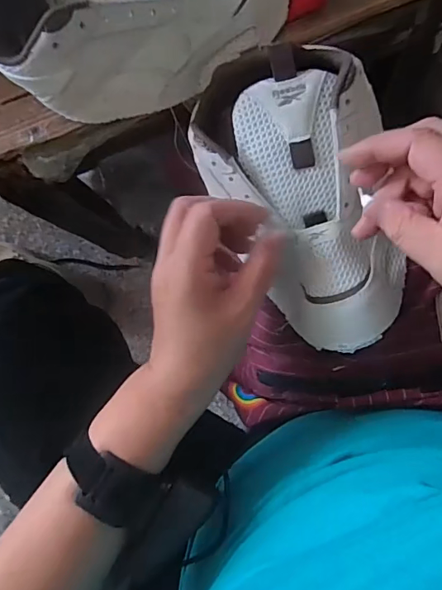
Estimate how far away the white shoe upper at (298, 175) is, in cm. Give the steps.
Edges: (257, 51), (358, 351)
Physical size ≈ 22.6 cm
Size in pixels = √((358 − 257)² + (351 − 51)²) = 317 px
Focal length ≈ 480 px
Distance from the camera = focal length × physical size / size in pixels = 480 × 22.6 / 317 = 34.2 cm
